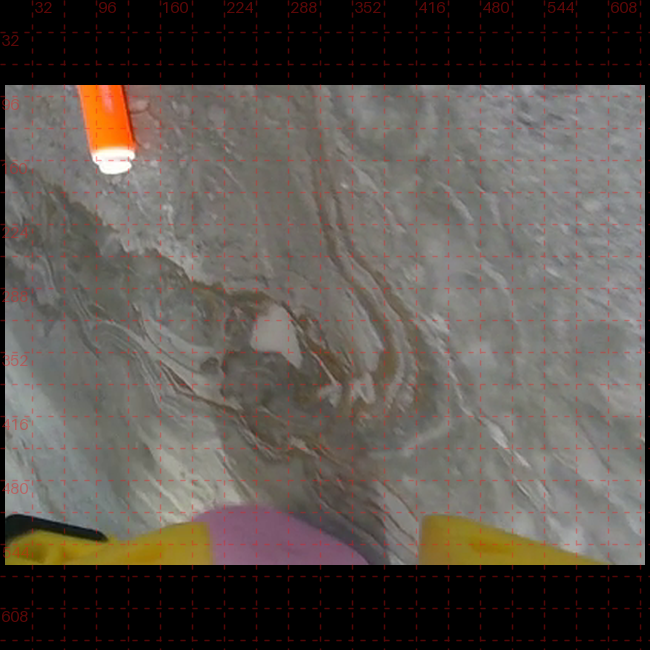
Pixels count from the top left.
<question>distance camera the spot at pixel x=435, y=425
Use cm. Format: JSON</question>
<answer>{"value_cm": 17.1}</answer>
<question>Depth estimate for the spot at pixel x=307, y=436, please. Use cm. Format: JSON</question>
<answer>{"value_cm": 19.7}</answer>
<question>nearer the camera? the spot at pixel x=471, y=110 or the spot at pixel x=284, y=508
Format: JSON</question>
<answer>{"value": "spot at pixel x=471, y=110"}</answer>
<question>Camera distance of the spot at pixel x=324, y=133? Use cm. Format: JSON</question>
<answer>{"value_cm": 18.0}</answer>
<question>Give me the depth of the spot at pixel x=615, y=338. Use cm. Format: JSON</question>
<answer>{"value_cm": 14.3}</answer>
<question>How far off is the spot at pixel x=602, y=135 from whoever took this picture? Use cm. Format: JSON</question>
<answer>{"value_cm": 13.9}</answer>
